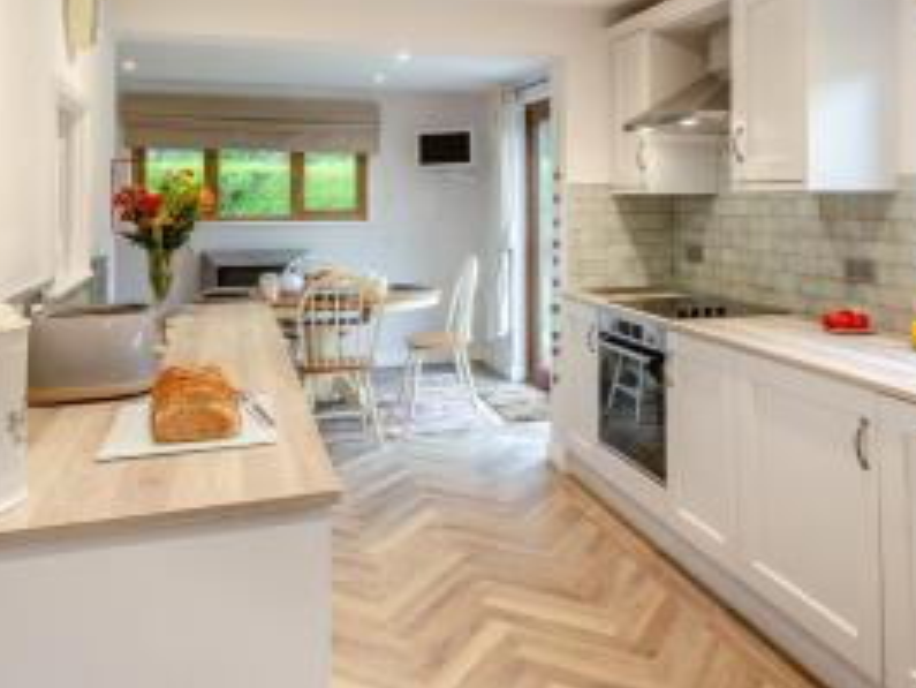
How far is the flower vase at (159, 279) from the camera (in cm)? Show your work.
Opposite edges: (162, 247), (157, 312)
Real size ≈ 19.4 cm
Size in the image = √((162 − 157)² + (312 − 247)²) = 65 px
Focal length ≈ 880 px
Distance = focal length × real size / size in the image = 880 × 19.4 / 65 = 262.6 cm
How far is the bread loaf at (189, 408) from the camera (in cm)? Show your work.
Opposite edges: (149, 403), (240, 403)
Real size ≈ 16.9 cm
Size in the image = 240 − 149 = 91 px
Distance = focal length × real size / size in the image = 880 × 16.9 / 91 = 163.4 cm
